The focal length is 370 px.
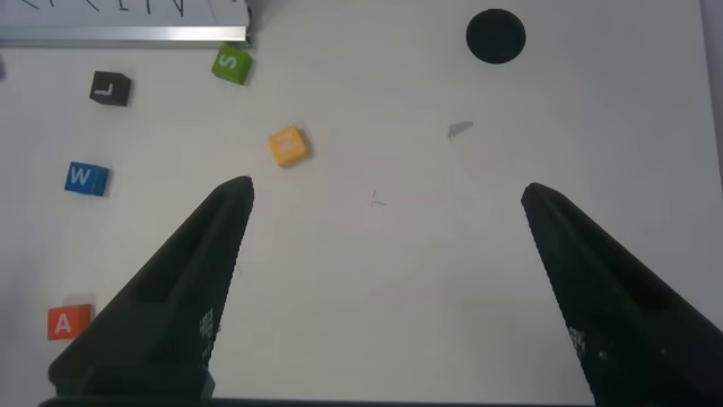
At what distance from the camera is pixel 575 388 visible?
1.065 ft

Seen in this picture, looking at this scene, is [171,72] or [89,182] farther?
[171,72]

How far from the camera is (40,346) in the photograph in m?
0.35

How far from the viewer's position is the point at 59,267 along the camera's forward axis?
36.1 centimetres

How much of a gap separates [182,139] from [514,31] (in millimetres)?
352

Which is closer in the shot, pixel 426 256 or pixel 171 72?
pixel 426 256

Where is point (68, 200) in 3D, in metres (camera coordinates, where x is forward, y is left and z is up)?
(0.369, 0.295, 0.007)

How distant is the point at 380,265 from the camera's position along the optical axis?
1.136 ft

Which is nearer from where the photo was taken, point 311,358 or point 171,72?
point 311,358

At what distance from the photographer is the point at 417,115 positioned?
36.1cm

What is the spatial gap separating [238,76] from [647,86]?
0.40 metres

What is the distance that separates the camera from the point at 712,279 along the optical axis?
33.1 centimetres

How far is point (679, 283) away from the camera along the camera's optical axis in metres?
0.33

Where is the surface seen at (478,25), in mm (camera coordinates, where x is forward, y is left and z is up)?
(367, -121, 183)

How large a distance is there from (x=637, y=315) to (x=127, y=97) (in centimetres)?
44.4

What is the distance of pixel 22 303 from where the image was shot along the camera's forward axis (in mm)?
359

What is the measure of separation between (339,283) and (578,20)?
1.156 ft

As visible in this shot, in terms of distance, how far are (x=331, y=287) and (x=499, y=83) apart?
25.8cm

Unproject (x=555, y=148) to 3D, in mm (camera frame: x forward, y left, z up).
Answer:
(351, -189, 57)

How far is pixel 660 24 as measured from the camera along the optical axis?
36.0cm

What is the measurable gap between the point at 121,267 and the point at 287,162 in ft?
0.64
